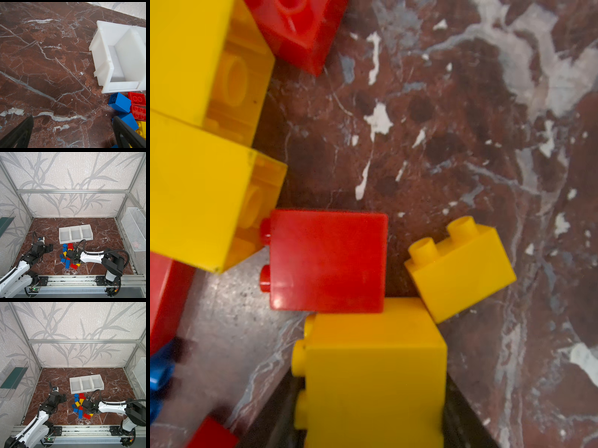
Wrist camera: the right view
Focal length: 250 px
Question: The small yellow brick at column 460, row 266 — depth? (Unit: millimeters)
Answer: ~87 mm

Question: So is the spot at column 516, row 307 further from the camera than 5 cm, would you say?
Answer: yes

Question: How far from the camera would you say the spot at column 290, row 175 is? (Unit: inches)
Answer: ~3.7 in

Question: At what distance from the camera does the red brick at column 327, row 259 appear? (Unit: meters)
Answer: ~0.081 m

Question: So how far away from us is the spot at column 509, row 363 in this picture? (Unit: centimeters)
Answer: ~11.0 cm

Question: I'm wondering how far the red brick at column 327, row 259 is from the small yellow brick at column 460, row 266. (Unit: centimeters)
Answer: ~4.5 cm

